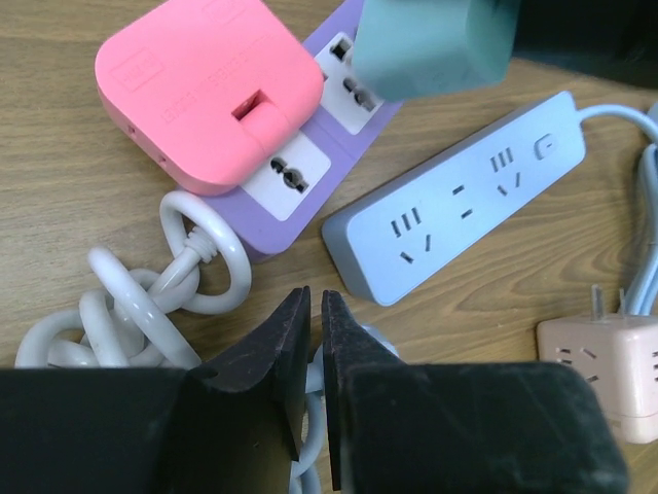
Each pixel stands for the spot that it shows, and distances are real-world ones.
Question: Estimate the distance that separates the spot at pixel column 509, row 276 and the spot at pixel column 95, row 213. Tell me briefly.
Answer: 8.7 inches or so.

Question: Work out how far the spot at pixel column 214, row 108 is from the spot at pixel column 611, row 163. Answer in a sentence.
Answer: It comes to 11.9 inches.

Question: I need to know which is nearer the camera, the spot at pixel column 637, row 220 or the spot at pixel column 214, row 108. Answer in a sentence.
Answer: That's the spot at pixel column 214, row 108.

Question: depth of the spot at pixel column 611, row 163
Tell me briefly.
Answer: Depth: 11.7 inches.

Question: How far away from the viewer does the spot at pixel column 457, row 388 sit? Tell me briefly.
Answer: Close to 1.3 inches.

Question: What's the depth to the spot at pixel column 509, row 276? Tell me briefly.
Answer: 9.6 inches.

Question: Is it the spot at pixel column 95, row 213 or the spot at pixel column 300, row 313 that's closer to the camera? Answer in a sentence.
Answer: It looks like the spot at pixel column 300, row 313 is nearer.

